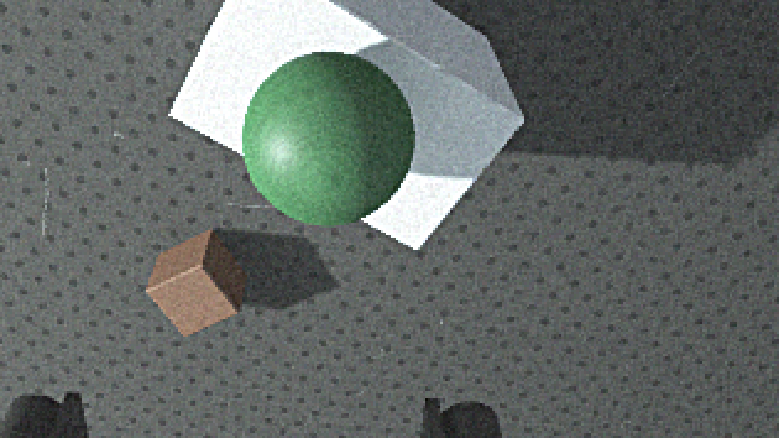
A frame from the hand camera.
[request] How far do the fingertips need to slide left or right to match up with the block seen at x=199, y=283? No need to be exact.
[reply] Left: 4 cm
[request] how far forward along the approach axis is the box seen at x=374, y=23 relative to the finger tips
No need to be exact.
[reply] 11 cm
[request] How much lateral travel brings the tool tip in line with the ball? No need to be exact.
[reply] Right: 1 cm
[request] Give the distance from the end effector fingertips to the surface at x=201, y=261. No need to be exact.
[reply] 18 cm
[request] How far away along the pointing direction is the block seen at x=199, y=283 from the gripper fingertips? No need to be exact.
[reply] 16 cm
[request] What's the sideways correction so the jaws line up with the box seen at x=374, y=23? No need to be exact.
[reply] Right: 2 cm
